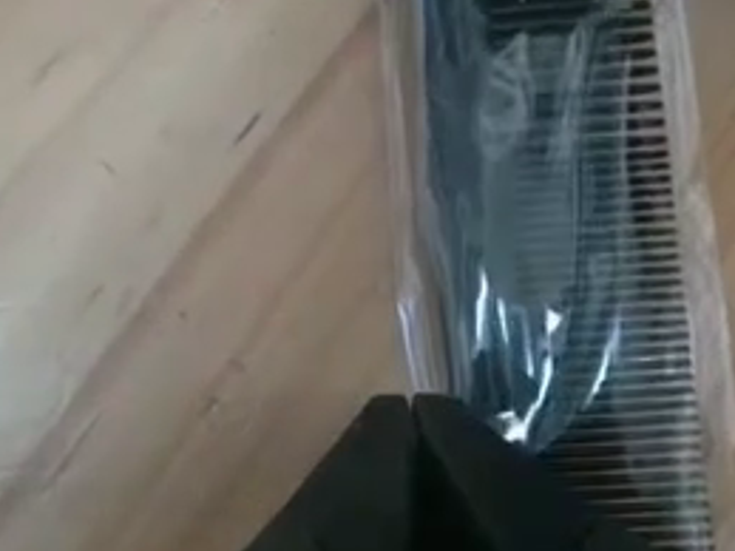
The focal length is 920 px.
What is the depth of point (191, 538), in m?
0.103
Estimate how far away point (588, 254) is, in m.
0.111
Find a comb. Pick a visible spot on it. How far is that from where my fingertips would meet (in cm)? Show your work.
Where the fingertips would meet: pixel (423, 434), depth ≈ 11.0 cm
Comb: pixel (549, 137), depth ≈ 11.4 cm
Ahead = object depth − fingertip depth = 11.4 − 11.0 = 0.4 cm
Right of the fingertips ≈ 1.6 cm
Down from the fingertips ≈ -3.6 cm
Distance = √(ahead² + right² + down²) = √(0.4² + 1.6² + (-3.6)²) = 4.0 cm
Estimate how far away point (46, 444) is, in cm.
10.3
